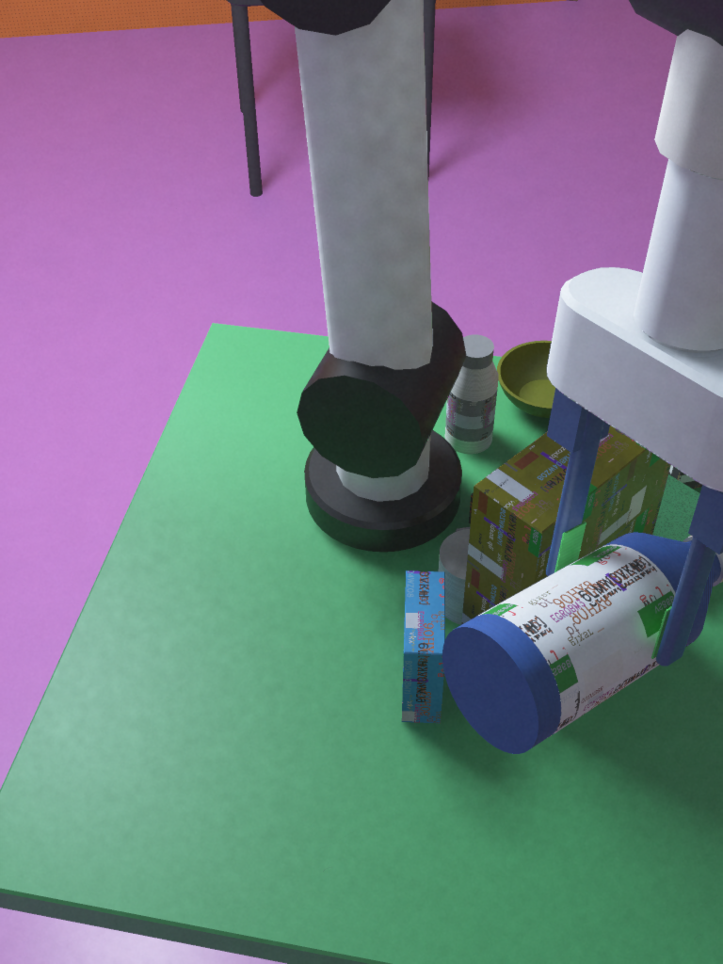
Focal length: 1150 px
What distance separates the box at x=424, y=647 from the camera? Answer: 769 millimeters
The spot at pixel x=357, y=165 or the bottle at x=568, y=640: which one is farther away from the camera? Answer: The spot at pixel x=357, y=165
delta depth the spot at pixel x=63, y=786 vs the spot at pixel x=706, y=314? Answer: 339 millimeters
